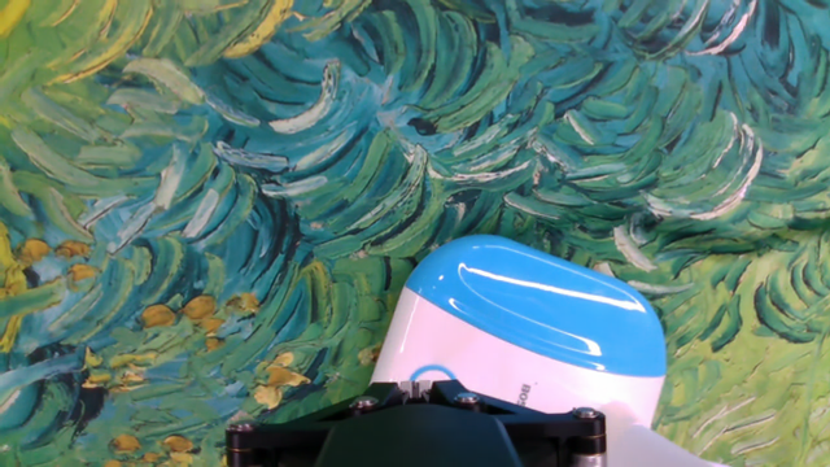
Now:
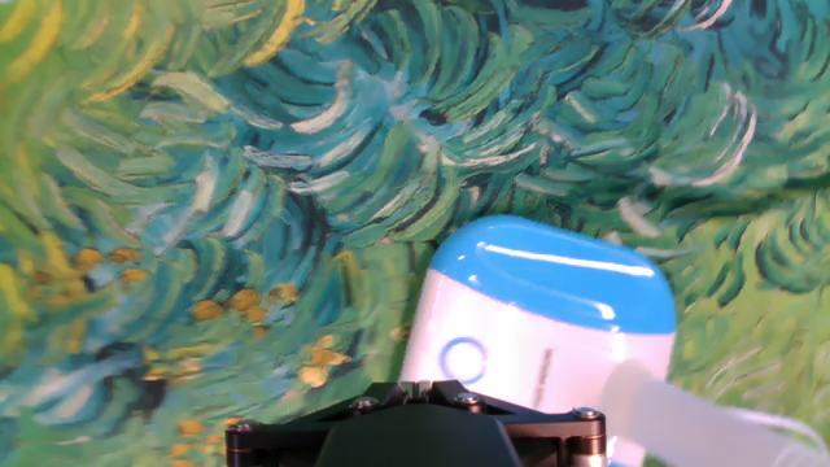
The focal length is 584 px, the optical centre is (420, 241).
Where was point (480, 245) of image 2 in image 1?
[462, 266]
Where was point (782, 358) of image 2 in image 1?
[776, 412]
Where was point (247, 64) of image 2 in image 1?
[227, 55]
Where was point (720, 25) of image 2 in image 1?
[730, 52]
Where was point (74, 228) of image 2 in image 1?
[22, 217]
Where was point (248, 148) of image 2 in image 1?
[220, 144]
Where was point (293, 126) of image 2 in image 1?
[272, 124]
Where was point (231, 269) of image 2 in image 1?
[189, 272]
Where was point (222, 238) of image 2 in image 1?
[182, 238]
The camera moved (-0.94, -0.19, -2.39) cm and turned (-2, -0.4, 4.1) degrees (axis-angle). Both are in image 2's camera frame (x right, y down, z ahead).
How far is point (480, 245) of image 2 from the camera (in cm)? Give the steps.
Same point in image 1: (462, 266)
Lens distortion: small
Corrected for the turn = (462, 266) rotated by (2, 0.4, -4.1) degrees = (467, 242)
Shift in x = 467 - 480 = -13 px
Pixels from centre = 467 - 420 = 47 px
Depth = (focal length * move right - pixels from centre * move ahead) / shift = (584 * (-0.94) - 47 * (-2.39)) / (-13) = (-548.96 - (-112.33)) / (-13) = -436.63 / (-13) = 33.6 cm
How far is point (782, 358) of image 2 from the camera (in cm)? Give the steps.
Same point in image 1: (776, 412)
Lens distortion: small
Corrected for the turn = (776, 412) rotated by (2, 0.4, -4.1) degrees = (789, 365)
Shift in x = 789 - 782 = 7 px, too small to triangulate
Depth ≈ 39.2 cm
